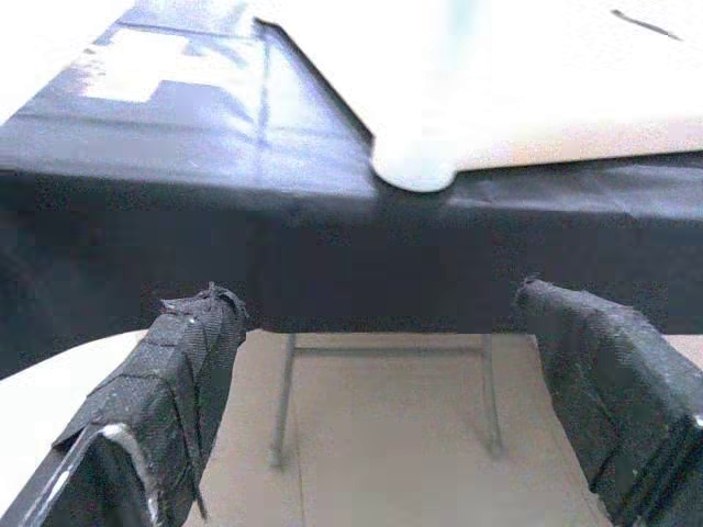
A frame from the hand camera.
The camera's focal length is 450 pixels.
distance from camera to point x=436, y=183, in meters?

Around 0.273 meters

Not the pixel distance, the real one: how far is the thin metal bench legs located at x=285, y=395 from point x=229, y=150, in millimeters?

Around 688 millimeters

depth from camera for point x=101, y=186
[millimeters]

Around 246 millimeters

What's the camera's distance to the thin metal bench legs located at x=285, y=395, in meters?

Around 0.883 meters

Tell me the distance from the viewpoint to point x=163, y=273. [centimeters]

Around 27.1 centimeters

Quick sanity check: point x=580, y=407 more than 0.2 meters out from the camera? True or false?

False

